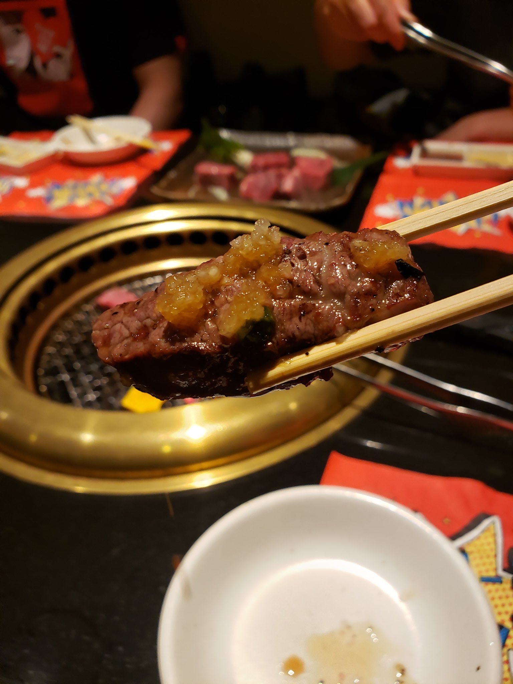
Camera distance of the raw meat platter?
69.1 cm.
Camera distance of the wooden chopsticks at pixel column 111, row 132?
79.6 cm.
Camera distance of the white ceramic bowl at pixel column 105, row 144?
78.9 cm.
